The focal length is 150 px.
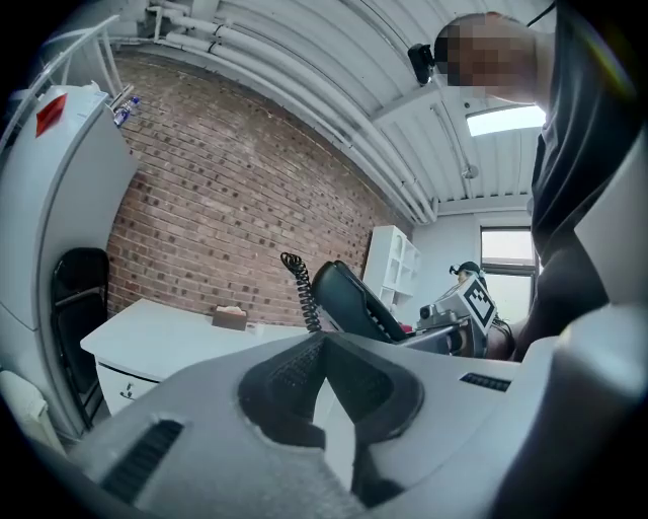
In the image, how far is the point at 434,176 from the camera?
1818 millimetres

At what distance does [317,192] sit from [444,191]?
2.19 meters

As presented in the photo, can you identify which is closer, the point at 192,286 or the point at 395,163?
the point at 192,286

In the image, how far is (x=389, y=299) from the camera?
5.039ft

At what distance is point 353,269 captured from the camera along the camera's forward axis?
165.1 cm

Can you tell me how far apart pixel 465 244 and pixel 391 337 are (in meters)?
2.74

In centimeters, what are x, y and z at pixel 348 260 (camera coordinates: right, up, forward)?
(27.6, -4.1, 160.2)

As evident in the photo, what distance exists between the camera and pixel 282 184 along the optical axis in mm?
1149

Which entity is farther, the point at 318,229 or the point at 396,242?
the point at 396,242

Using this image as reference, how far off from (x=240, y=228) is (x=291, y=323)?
0.85 meters

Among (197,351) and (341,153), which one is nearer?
(197,351)

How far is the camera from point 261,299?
1072mm

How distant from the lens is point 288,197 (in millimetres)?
1182

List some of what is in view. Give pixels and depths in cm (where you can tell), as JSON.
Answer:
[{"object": "table", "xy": [167, 338]}, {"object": "telephone handset", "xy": [349, 299], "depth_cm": 15.4}]

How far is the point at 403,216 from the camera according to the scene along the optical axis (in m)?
2.40

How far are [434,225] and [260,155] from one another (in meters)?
2.76

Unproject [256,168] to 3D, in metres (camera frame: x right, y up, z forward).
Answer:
(-0.499, 0.662, 1.015)

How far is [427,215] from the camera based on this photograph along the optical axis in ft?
7.16
